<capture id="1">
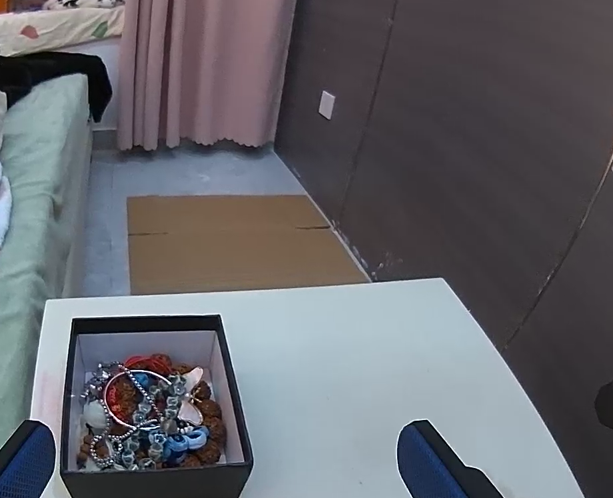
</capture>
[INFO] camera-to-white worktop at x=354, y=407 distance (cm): 31.1
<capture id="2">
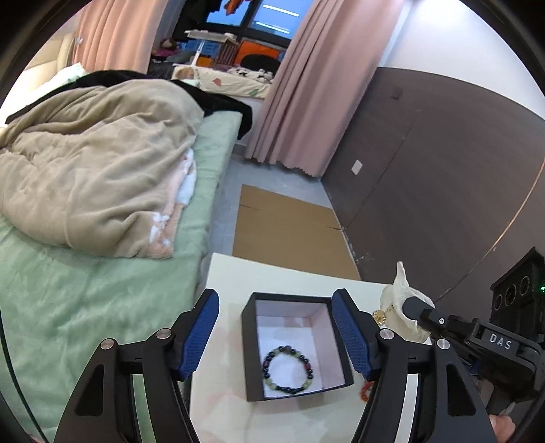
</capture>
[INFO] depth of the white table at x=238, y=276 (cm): 29.7
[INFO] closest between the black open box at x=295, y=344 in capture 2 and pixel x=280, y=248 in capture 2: black open box at x=295, y=344 in capture 2
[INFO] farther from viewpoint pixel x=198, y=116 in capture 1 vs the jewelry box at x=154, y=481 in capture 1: pixel x=198, y=116 in capture 1
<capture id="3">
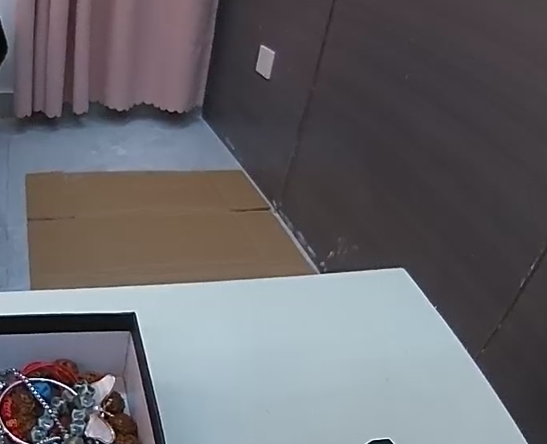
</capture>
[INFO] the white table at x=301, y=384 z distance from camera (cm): 34.2
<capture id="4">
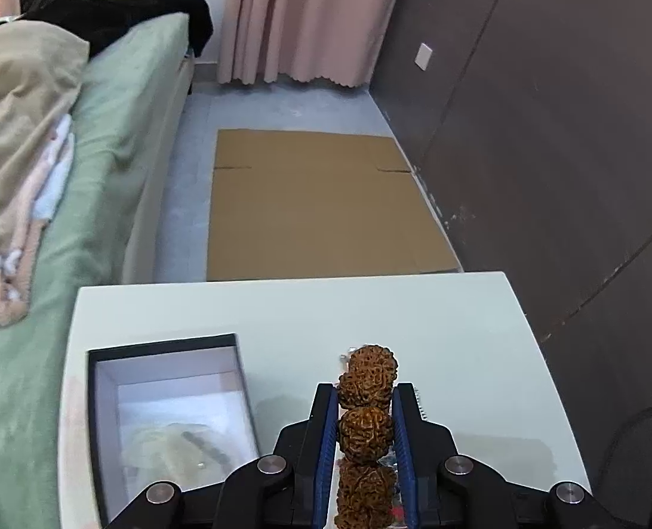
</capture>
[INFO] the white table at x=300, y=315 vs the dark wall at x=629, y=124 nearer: white table
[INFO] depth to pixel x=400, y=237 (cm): 104.1
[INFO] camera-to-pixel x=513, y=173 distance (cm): 78.7
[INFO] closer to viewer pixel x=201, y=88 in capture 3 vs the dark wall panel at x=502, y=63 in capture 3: dark wall panel at x=502, y=63 in capture 3
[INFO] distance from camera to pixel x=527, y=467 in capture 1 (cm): 29.0
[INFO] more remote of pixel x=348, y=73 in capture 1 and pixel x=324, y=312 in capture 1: pixel x=348, y=73 in capture 1
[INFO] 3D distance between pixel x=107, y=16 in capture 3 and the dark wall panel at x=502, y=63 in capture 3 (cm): 124.4
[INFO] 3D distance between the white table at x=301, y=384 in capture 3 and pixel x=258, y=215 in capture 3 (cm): 105.8
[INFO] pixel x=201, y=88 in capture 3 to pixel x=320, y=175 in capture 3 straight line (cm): 77.1
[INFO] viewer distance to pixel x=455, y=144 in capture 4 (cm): 101.6
